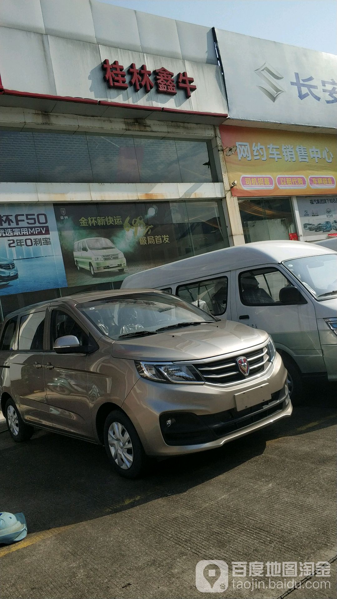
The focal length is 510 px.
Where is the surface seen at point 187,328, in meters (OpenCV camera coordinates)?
(0.19, 0.30, 5.06)

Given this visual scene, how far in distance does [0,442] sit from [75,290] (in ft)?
25.9

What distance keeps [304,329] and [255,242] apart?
160 cm

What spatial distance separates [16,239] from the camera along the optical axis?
13797 millimetres

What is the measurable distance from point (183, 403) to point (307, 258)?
342cm

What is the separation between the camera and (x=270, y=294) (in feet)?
21.5

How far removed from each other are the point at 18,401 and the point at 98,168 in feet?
34.5

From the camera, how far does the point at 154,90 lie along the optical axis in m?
15.8

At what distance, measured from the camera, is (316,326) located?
5.84 metres

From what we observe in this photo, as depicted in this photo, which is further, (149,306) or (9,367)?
(9,367)

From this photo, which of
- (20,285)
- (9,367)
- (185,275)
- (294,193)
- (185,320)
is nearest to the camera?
(185,320)

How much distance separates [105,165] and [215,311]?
9648 mm

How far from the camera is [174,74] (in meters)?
16.2

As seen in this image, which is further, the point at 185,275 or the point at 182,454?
the point at 185,275

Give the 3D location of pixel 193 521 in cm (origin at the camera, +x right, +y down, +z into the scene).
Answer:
(17, 150, 343)

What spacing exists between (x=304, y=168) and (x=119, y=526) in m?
18.8

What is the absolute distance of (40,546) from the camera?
344 cm

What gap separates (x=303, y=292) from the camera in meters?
6.07

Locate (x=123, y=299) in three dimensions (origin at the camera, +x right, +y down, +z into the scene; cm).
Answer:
(-50, 0, 561)

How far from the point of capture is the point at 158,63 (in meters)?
15.9

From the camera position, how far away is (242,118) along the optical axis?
17.7 m

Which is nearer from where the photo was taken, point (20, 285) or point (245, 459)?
point (245, 459)

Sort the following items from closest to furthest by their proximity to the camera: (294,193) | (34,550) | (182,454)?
(34,550) → (182,454) → (294,193)
